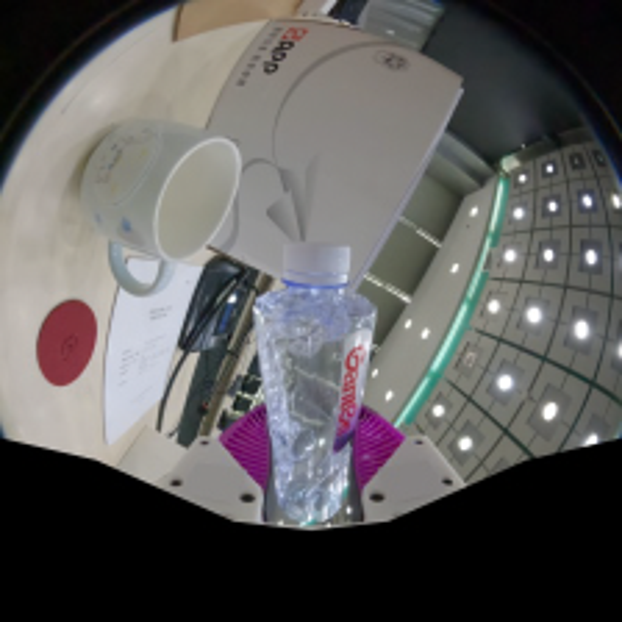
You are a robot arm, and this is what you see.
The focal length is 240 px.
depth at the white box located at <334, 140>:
17.3 cm
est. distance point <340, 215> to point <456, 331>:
353.6 cm
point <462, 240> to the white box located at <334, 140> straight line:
461.5 cm
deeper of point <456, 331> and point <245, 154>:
point <456, 331>
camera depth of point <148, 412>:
36.9 cm
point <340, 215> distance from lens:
20.9 cm
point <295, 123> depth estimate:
17.0 cm
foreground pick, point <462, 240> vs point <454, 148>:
point <454, 148>
